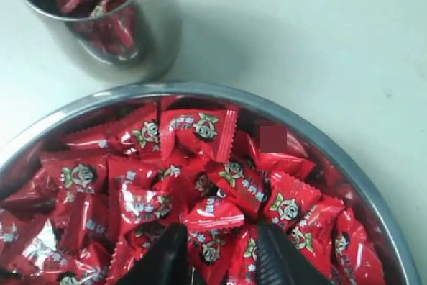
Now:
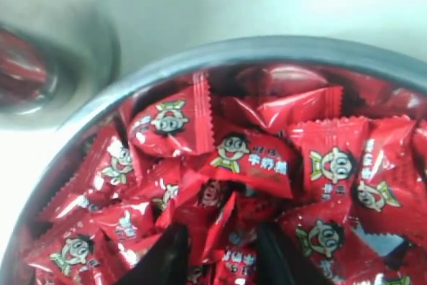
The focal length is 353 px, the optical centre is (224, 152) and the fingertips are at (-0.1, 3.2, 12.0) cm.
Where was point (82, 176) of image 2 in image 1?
[114, 127]
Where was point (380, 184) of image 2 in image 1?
[307, 233]
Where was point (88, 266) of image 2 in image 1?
[85, 191]
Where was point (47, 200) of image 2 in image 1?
[77, 129]
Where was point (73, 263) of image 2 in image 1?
[76, 182]
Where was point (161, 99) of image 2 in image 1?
[201, 109]
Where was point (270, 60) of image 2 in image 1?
[284, 125]
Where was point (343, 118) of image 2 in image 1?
[308, 185]
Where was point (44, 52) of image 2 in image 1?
[140, 26]
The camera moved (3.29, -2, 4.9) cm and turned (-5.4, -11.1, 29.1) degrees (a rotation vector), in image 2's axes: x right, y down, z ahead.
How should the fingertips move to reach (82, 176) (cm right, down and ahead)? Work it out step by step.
Match in image 1: (114, 127)
Lens distortion: small
With the camera's turn undone = (114, 127) rotated by (5.4, 11.1, -29.1) degrees = (176, 134)
Shift in x = 176 - 82 = 94 px
Pixels from centre = 176 - 224 = -48 px
Depth = (focal length * move right - pixels from centre * move ahead) / shift = (353 * 3.29 - (-48) * 4.9) / 94 = (1161.37 - (-235.2)) / 94 = 1396.57 / 94 = 14.9 cm
Right of the camera = (x - centre x) * depth / focal length = (82 - 224) * 14.9 / 353 = -6.0 cm
Down from the camera = (y - centre y) * depth / focal length = (176 - 152) * 14.9 / 353 = 1.0 cm
From the fingertips = (right, down, depth) - fingertips = (-6.0, 1.0, 14.9) - (-0.1, 3.2, 12.0) = (-5.9, -2.2, 2.9) cm
Between the fingers? no
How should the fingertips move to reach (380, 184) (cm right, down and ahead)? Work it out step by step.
Match in image 1: (307, 233)
Lens distortion: small
With the camera's turn undone = (307, 233) rotated by (5.4, 11.1, -29.1) degrees = (403, 133)
Shift in y = 133 - 184 = -51 px
Pixels from centre = 133 - 152 = -19 px
Depth = (focal length * move down - pixels from centre * move ahead) / shift = (353 * (-2) - (-19) * 4.9) / (-51) = (-706 - (-93.1)) / (-51) = -612.9 / (-51) = 12.0 cm
Right of the camera = (x - centre x) * depth / focal length = (380 - 224) * 12.0 / 353 = 5.3 cm
Down from the camera = (y - centre y) * depth / focal length = (184 - 152) * 12.0 / 353 = 1.1 cm
From the fingertips = (right, down, depth) - fingertips = (5.3, 1.1, 12.0) - (-0.1, 3.2, 12.0) = (5.4, -2.1, 0.0) cm
Between the fingers? no
